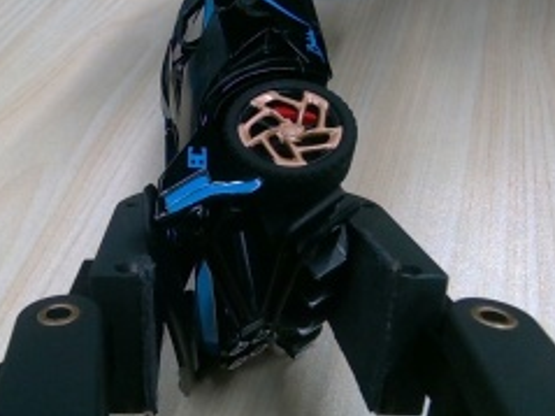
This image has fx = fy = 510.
Range to the toy car near <254, 138>? Reply in plain English.
It's about 7.0 cm away.
Which is at a greater distance from the camera, the surface at <488, 112> or the surface at <196, 168>? Reply in plain English.
That's the surface at <488, 112>.
I want the depth gap: how far behind the surface at <66, 189> is the surface at <119, 8>? Reply in plain English.
The surface at <119, 8> is farther by 6.0 cm.
What's the as-the-crow-flies distance from the toy car near <254, 138> to the surface at <66, 189>? Reply in plain English.
That's roughly 10.7 cm.
What's the length of the vector from the surface at <498, 307> to the surface at <119, 8>? Reply in plain English.
I'd say 20.1 cm.
How far is the surface at <498, 307> from me, looking through this camera? Reply in plain English.
The camera is 7.3 cm from the surface at <498, 307>.
From this vantage point, how far off is the surface at <289, 291>? Reply in plain English.
Roughly 8.1 cm.
